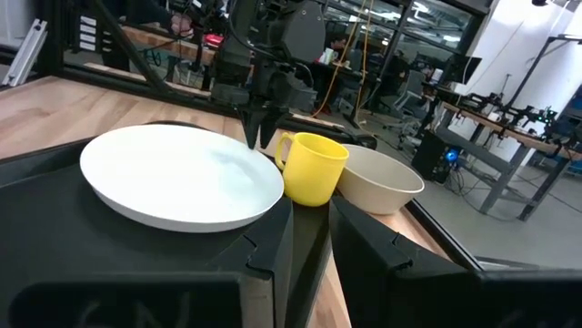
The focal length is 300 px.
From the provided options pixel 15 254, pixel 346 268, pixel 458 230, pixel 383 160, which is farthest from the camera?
pixel 458 230

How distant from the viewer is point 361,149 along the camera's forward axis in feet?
1.93

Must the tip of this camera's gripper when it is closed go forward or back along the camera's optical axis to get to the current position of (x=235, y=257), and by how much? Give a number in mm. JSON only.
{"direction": "back", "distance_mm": 46}

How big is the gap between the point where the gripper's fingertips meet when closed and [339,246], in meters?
0.02

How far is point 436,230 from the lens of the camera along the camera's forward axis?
0.48m

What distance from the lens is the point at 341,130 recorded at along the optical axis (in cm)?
85.3

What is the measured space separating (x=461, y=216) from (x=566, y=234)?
4.491 feet

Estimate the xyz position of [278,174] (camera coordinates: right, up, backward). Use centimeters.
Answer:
(-1.5, -1.8, -45.1)

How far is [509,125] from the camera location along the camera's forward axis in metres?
3.05

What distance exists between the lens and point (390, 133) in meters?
4.62

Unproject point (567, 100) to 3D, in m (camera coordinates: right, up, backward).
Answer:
(3.197, 0.707, -3.346)

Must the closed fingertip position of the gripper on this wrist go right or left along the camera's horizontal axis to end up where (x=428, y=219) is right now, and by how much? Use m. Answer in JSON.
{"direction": "right", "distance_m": 0.230}

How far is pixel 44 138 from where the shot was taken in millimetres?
411

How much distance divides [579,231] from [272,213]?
15.427ft

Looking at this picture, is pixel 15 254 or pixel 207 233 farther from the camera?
pixel 207 233

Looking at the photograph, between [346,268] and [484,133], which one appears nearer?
[346,268]

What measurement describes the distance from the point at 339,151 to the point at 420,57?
4855 millimetres

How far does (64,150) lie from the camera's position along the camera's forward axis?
362 mm

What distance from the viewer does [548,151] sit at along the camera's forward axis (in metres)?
2.76

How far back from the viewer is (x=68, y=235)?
273 millimetres

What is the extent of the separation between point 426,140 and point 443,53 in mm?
1935

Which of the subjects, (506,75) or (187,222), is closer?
(187,222)

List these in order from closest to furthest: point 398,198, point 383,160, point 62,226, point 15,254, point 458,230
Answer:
point 15,254 < point 62,226 < point 398,198 < point 383,160 < point 458,230

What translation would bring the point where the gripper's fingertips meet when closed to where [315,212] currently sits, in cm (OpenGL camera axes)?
(2.8, -5.5, -32.4)

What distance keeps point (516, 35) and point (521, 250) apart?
2.91 metres

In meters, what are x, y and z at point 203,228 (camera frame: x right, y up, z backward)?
(-0.092, -0.071, -0.319)

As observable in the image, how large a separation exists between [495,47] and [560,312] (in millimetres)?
5085
